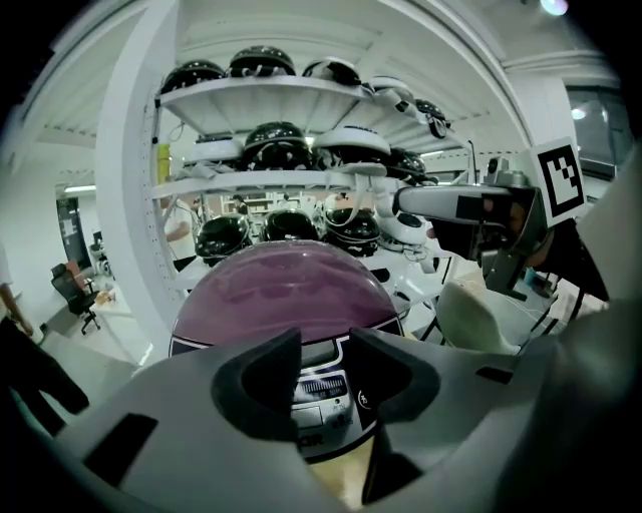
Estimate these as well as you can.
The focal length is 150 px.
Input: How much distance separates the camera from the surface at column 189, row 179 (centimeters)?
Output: 43.5 centimeters
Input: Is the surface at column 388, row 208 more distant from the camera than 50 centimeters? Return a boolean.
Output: true
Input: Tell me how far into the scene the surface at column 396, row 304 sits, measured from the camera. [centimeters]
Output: 107.7 centimeters
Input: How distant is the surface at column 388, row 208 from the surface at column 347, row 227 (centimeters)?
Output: 25.1 centimeters
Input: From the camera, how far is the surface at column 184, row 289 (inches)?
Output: 22.5 inches
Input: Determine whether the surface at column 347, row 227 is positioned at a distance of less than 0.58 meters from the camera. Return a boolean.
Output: false
